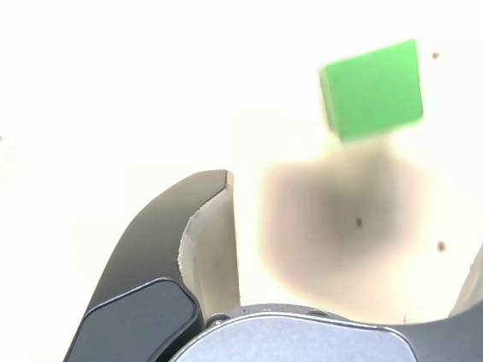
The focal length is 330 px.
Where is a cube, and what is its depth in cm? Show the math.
Location: (372, 92)
Endpoints: (364, 54), (385, 131)
Apparent span = √((385 − 364)² + (131 − 54)²) = 80 px
Actual span ≈ 3.8 cm
Distance from the camera = focal length × actual span ÷ apparent span = 330 × 3.8 ÷ 80 = 15.7 cm
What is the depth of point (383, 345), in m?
0.054
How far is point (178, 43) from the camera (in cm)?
20.2
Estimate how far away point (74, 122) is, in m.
0.230
